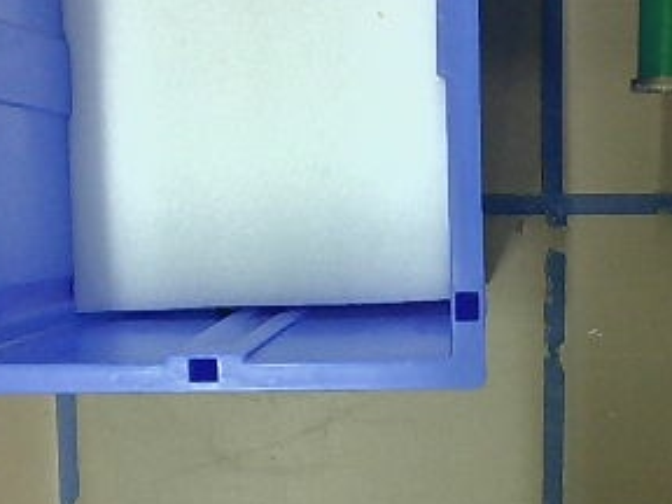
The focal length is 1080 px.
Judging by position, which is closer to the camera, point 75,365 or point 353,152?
point 75,365

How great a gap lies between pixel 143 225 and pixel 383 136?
0.117m

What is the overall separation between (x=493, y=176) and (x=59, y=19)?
0.208 metres

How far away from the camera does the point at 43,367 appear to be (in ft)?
1.321

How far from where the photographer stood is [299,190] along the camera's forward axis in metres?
0.493

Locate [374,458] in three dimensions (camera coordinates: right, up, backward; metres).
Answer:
(0.019, -0.102, -0.526)

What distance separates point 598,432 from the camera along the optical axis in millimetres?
509

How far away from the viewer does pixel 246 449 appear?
0.536m

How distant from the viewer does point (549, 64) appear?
50.2 centimetres

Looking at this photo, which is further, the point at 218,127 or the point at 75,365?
the point at 218,127

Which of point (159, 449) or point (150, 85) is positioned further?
point (159, 449)

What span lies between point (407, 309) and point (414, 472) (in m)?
0.089

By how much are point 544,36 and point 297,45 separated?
11.5 centimetres

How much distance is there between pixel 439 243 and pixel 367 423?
0.102 m

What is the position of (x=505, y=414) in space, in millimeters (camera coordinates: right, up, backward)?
(82, -79, -515)

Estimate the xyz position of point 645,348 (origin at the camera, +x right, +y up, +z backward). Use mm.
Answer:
(147, -46, -504)

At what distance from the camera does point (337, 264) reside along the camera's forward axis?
19.37 inches

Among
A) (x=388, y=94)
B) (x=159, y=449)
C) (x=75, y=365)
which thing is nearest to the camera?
(x=75, y=365)

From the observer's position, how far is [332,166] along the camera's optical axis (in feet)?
1.608

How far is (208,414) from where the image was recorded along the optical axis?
537mm

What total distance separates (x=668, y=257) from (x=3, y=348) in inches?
11.65

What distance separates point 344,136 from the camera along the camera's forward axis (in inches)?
19.23

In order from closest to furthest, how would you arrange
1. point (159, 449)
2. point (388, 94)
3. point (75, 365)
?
point (75, 365) < point (388, 94) < point (159, 449)
